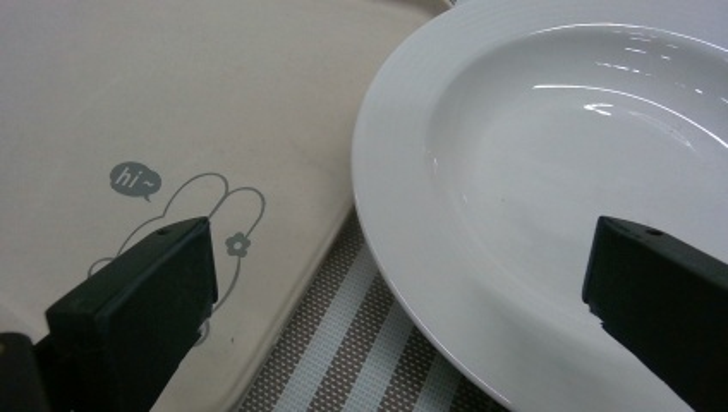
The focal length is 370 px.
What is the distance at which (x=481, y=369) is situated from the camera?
4.19 inches

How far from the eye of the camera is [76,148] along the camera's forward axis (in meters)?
0.202

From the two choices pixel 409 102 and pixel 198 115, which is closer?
pixel 409 102

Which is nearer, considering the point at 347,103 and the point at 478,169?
the point at 478,169

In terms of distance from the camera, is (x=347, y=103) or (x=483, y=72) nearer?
(x=483, y=72)

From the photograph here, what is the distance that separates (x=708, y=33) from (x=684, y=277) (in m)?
0.172

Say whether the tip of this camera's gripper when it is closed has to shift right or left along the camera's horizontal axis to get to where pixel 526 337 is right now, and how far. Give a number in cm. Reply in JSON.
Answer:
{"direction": "right", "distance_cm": 4.1}

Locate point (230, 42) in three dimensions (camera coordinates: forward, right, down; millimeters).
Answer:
(235, -83, -105)

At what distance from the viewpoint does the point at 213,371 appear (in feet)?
0.463

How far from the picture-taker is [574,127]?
176mm

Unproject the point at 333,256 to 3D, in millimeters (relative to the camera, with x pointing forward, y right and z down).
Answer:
(162, -12, 22)

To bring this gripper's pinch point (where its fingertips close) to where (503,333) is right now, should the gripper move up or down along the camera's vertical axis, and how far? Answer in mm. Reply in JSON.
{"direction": "down", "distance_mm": 31}

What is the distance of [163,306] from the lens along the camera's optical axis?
0.227 ft

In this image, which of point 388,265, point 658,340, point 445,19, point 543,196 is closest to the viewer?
point 658,340

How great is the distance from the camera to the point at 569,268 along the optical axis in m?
0.146

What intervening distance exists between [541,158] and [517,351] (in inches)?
3.72

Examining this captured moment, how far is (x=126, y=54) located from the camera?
9.34 inches

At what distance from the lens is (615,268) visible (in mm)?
81

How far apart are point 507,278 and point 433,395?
0.051 metres

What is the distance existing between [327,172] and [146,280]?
123mm

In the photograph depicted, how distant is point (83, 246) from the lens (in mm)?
172

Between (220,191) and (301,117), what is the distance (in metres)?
0.058

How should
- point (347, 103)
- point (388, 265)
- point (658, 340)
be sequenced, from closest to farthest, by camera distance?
point (658, 340), point (388, 265), point (347, 103)

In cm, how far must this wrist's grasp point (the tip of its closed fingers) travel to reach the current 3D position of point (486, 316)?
4.1

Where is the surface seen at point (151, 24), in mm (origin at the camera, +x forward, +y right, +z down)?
(251, -143, -124)

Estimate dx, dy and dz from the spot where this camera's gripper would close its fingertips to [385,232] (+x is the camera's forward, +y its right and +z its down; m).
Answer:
(0.019, -0.001, 0.001)
